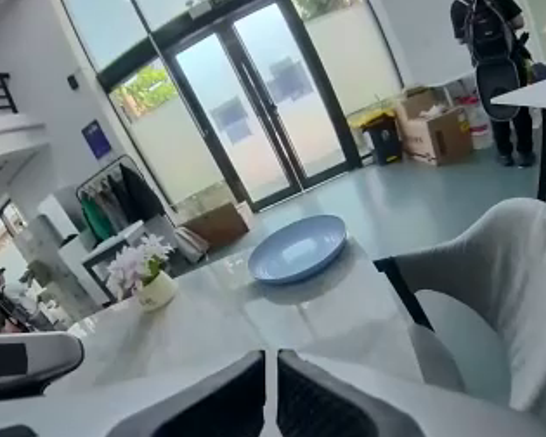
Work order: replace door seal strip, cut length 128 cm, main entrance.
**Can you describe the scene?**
A blue plate and a pot of pale flowers sit on a shiny, light-coloured table in a bright room, seen at a tilt. Behind them are tall glass doors, a clothes rack and some cardboard boxes. A person in dark clothes with a backpack stands at the upper right.

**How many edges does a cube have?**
Twelve

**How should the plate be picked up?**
Grip it by the rim and keep it level as you lift, so it doesn't slip or hit the table.

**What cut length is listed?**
128 cm

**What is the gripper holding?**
Nothing; its dark fingers at the bottom of the view appear empty.

**What's the distance between the surface at (191, 52) and the plate near (300, 247)? Roughly is fine. Spell it out.**
Three hundred sixteen centimetres.

**Depth-wise, the surface at (342, 18) or the plate near (300, 247): which comes first?**
The plate near (300, 247).

